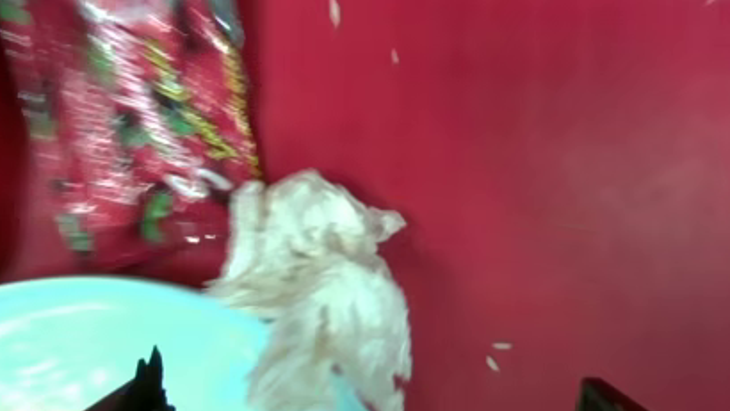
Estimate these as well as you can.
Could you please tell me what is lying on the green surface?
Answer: The surface is actually red.
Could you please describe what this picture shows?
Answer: A slightly blurry close-up shows a red surface with a crumpled white tissue, a shiny red wrapper, part of a pale blue plate-like item and a few small pale bits, with dark gripper tips at the bottom edge.
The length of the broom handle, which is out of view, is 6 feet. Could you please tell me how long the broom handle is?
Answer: The broom handle is 6 feet long.
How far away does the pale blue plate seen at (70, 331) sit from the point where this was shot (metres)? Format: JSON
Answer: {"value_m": 0.17}
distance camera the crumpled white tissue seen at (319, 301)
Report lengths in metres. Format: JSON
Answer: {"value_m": 0.16}
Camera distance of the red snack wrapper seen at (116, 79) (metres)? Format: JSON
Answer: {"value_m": 0.16}
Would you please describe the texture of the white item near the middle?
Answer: It looks crumpled and wrinkled, with uneven edges.
